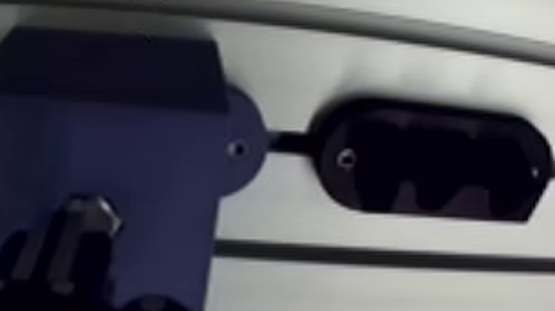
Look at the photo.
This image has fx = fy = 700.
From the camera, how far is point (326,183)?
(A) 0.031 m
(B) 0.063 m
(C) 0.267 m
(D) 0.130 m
(C) 0.267 m
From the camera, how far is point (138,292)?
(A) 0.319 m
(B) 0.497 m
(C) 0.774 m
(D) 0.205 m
(D) 0.205 m
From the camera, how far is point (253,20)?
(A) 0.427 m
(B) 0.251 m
(B) 0.251 m
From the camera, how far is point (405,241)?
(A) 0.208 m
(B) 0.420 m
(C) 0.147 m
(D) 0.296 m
(D) 0.296 m
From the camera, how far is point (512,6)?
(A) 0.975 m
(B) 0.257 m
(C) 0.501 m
(B) 0.257 m
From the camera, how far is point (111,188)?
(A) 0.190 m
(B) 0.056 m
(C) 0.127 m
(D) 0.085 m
(A) 0.190 m
